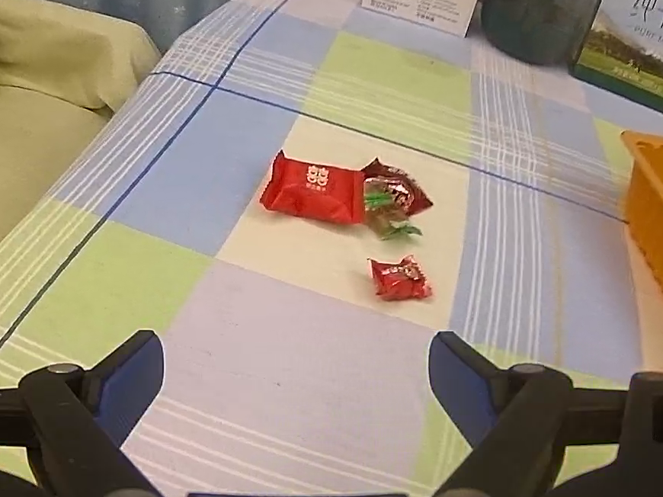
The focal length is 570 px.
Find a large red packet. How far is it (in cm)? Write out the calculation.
Location: (302, 190)
Endpoints: (269, 179), (363, 202)
Apparent size = sqrt((363 - 269)^2 + (202 - 179)^2) = 97 px
Physical size ≈ 6.4 cm
Distance from the camera = focal length * physical size / apparent size = 570 * 6.4 / 97 = 37.6 cm
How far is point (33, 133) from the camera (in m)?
0.906
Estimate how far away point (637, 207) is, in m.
0.404
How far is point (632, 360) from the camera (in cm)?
32.6
